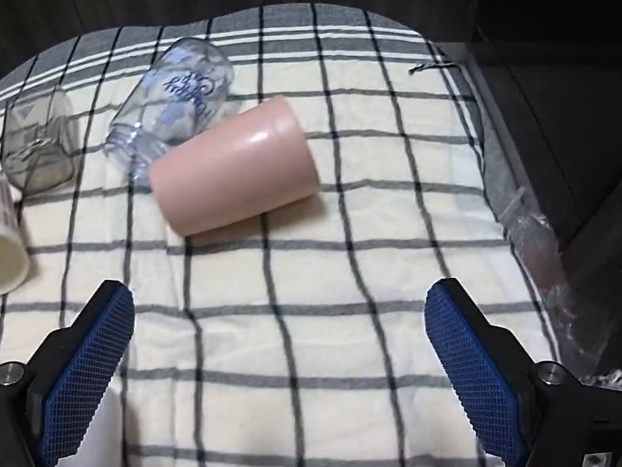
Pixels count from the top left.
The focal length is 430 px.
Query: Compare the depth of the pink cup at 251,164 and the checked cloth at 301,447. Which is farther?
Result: pink cup
